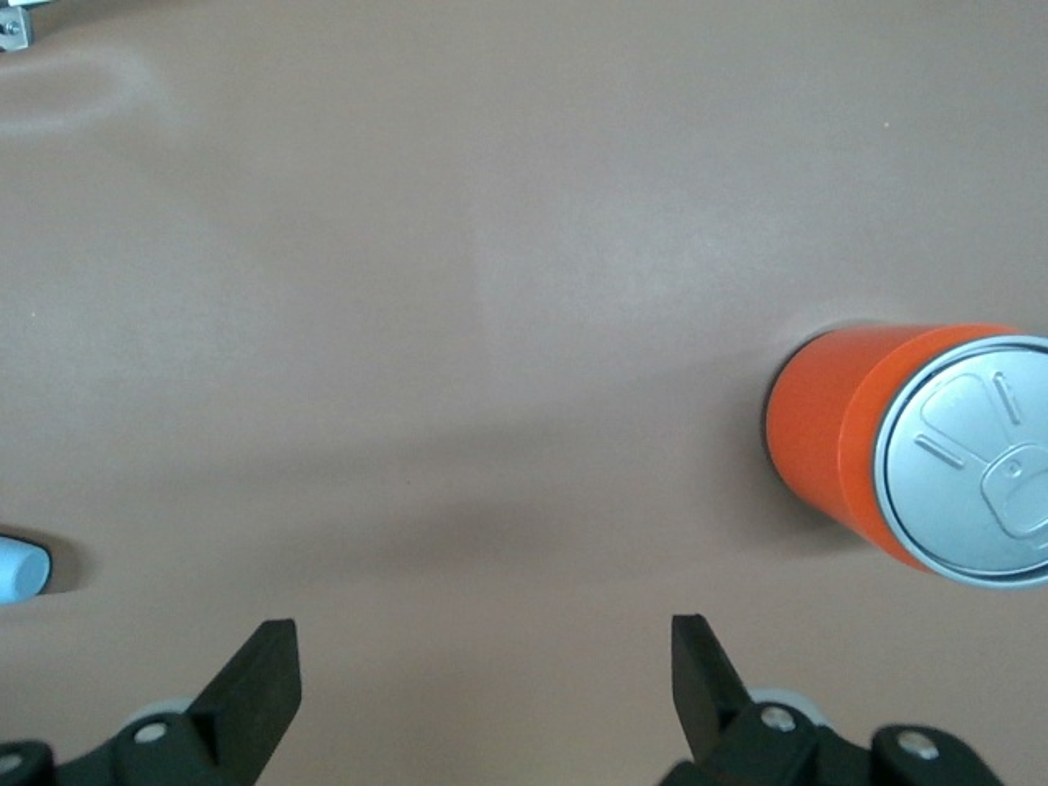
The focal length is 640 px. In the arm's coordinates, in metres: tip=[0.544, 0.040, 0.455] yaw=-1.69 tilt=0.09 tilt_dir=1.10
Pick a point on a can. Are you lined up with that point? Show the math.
Can: at (907, 429)
Spot straight below the gripper: (553, 416)
Gap right in the image ≈ 0.237 m
Gap up in the image ≈ 0.014 m (as if seen from straight overhead; perspective puts the point's pixel below the landing spot)
Image right, in the arm's axes = (cos(yaw), sin(yaw)) = (cos(-1.69), sin(-1.69)) = (-0.119, -0.993)
Image up, in the arm's axes = (-sin(yaw), cos(yaw)) = (0.993, -0.119)
Move = gap right · image right + gap up · image up = 0.237 · (-0.119, -0.993) + 0.014 · (0.993, -0.119) = (-0.014, -0.237) m
Goal = tip + move = (0.544, 0.040) + (-0.014, -0.237) = (0.530, -0.197) m
Distance to move = √((-0.014)² + (-0.237)²) = 0.237 m
Lined up (within 0.02 m)? 0.237 ≥ 0.02, so no
